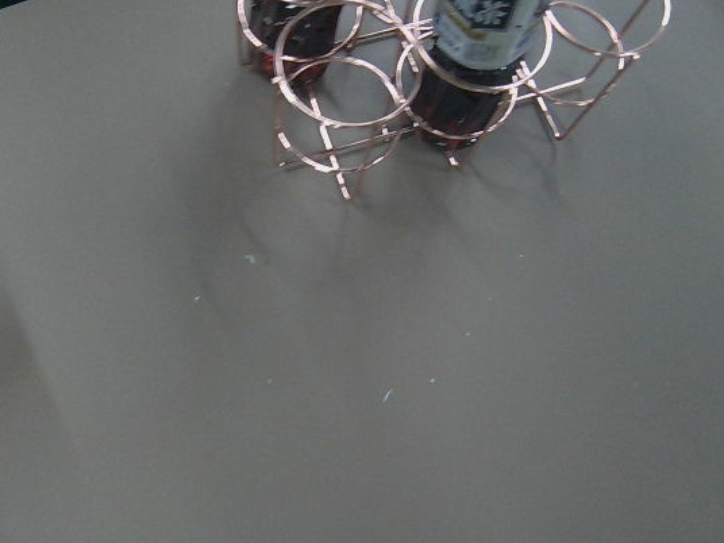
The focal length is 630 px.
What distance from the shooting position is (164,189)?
1.476ft

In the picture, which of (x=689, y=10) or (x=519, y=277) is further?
(x=689, y=10)

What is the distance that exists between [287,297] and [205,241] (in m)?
0.071

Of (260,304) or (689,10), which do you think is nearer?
(260,304)

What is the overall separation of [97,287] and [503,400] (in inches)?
11.43

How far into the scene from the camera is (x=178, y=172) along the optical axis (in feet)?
1.493

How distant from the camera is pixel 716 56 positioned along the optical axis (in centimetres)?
55.3

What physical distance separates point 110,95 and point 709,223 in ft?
1.551

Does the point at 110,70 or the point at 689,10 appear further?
the point at 689,10

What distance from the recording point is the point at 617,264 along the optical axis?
0.483 metres

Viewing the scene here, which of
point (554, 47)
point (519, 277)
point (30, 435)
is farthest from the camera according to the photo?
point (554, 47)

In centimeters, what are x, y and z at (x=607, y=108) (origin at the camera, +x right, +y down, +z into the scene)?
(20.0, -13.3, 52.2)

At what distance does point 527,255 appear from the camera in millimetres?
475

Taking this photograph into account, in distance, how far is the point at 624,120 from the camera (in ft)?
1.709

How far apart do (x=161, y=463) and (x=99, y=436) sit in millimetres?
44

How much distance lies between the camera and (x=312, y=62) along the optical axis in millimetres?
448

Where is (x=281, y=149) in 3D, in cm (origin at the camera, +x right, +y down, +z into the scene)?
(-6.0, -9.2, 47.1)

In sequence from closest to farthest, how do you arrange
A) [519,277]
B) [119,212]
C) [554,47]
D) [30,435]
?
[30,435]
[119,212]
[519,277]
[554,47]

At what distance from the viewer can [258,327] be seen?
1.415ft

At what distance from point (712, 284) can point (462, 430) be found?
231 millimetres

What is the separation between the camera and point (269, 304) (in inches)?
17.20

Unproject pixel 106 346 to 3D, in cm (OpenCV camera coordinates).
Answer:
(-17.1, 5.0, 41.3)

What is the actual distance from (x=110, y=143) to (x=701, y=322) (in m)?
0.459
